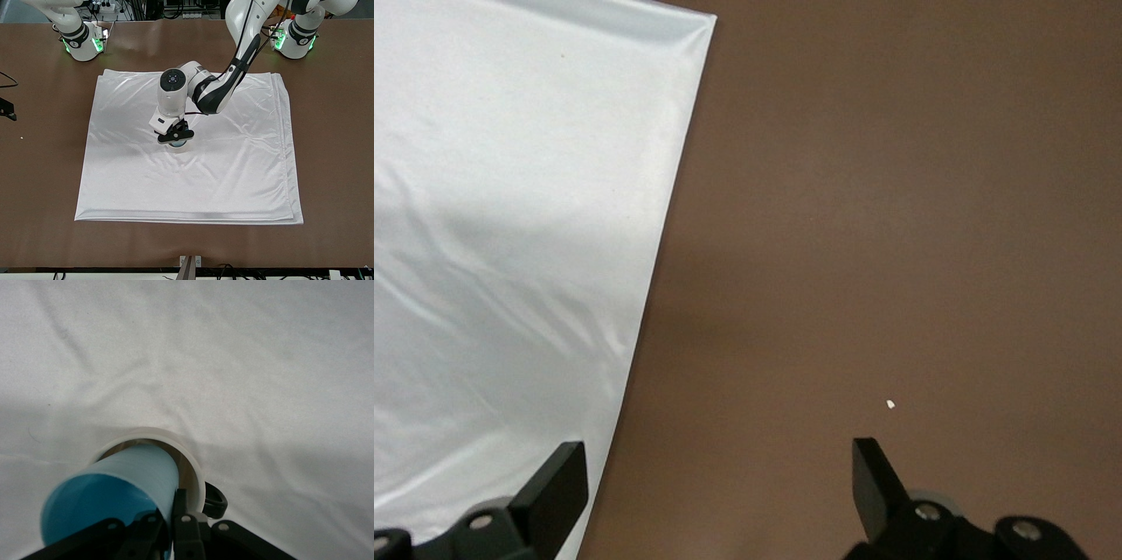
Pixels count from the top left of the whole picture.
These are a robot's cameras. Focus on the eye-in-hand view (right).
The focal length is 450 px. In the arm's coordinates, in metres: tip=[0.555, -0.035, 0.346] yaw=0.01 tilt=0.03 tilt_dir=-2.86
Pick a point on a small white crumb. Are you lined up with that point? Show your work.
Small white crumb: pixel (891, 405)
Spot straight below the gripper: (748, 296)
Gap right in the picture ≈ 0.164 m
Gap up in the picture ≈ -0.131 m
Picture right, in the arm's axes = (cos(yaw), sin(yaw)) = (cos(0.01), sin(0.01)) = (1.000, 0.010)
Picture up, in the arm's axes = (-sin(yaw), cos(yaw)) = (-0.010, 1.000)
Move = gap right * picture right + gap up * picture up = 0.164 * (1.000, 0.010) + (-0.131) * (-0.010, 1.000) = (0.165, -0.129) m
New position = tip + move = (0.555, -0.035) + (0.165, -0.129) = (0.720, -0.164) m
Distance to move = sqrt(0.165^2 + (-0.129)^2) = 0.209 m
Lined up (within 0.02 m)? 0.209 >= 0.02, so no
